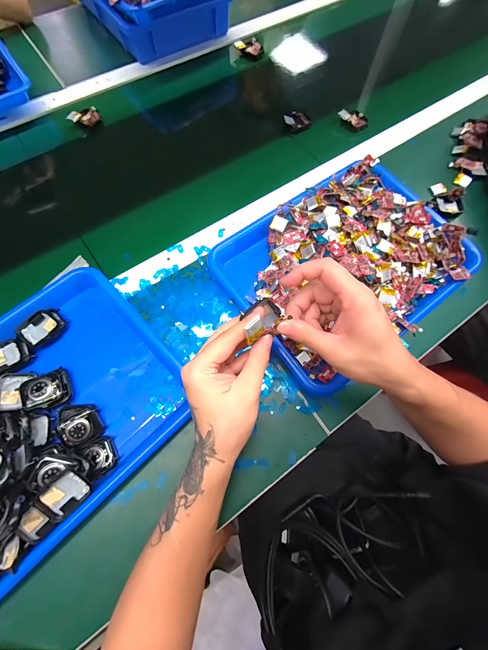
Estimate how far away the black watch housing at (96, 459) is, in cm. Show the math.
Opposite edges: (78, 455), (111, 439)
Actual span ≈ 4.2 cm
Apparent span = sqrt((111 - 78)^2 + (455 - 439)^2) = 37 px
Focal length ≈ 260 px
Depth = focal length * actual span / apparent span = 260 * 4.2 / 37 = 29.5 cm
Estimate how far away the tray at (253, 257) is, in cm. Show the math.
Opposite edges: (298, 383), (469, 238)
Actual span ≈ 31.6 cm
Apparent span = sqrt((469 - 298)^2 + (383 - 238)^2) = 224 px
Depth = focal length * actual span / apparent span = 260 * 31.6 / 224 = 36.7 cm
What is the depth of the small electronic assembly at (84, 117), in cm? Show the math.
Opposite edges: (67, 119), (99, 112)
Actual span ≈ 6.1 cm
Apparent span = sqrt((99 - 67)^2 + (119 - 112)^2) = 33 px
Depth = focal length * actual span / apparent span = 260 * 6.1 / 33 = 48.1 cm
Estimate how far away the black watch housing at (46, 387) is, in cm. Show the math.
Opposite edges: (21, 400), (70, 383)
Actual span ≈ 6.2 cm
Apparent span = sqrt((70 - 21)^2 + (400 - 383)^2) = 52 px
Depth = focal length * actual span / apparent span = 260 * 6.2 / 52 = 31.0 cm
